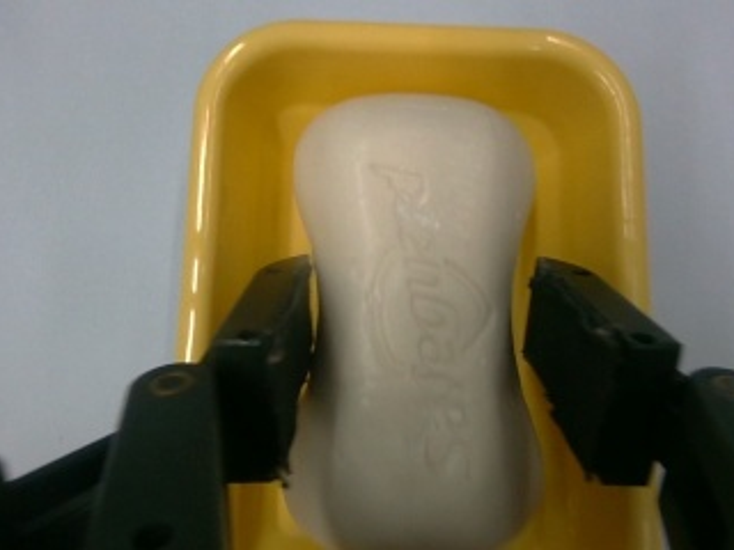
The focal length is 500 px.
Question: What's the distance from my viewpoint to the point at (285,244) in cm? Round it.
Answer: 12 cm.

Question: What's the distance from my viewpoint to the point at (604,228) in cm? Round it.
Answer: 10 cm.

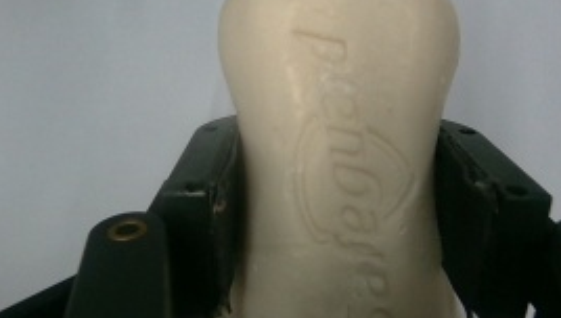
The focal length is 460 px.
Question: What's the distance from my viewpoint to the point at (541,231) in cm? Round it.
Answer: 7 cm.

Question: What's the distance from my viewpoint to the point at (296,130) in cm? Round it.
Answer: 7 cm.

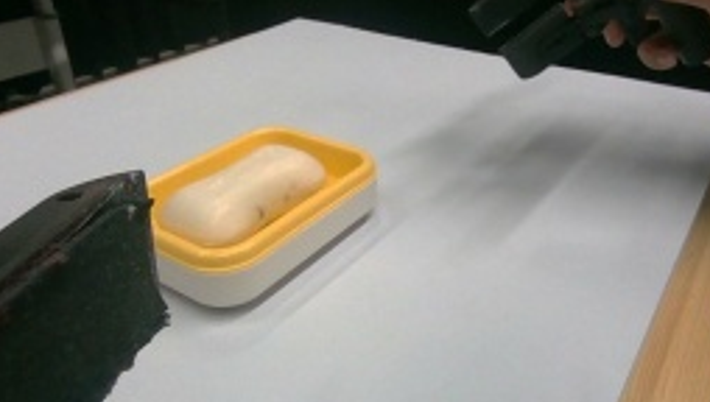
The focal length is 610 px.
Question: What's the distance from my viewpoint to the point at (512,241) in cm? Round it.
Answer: 34 cm.

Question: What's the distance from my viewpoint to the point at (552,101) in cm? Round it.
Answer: 52 cm.

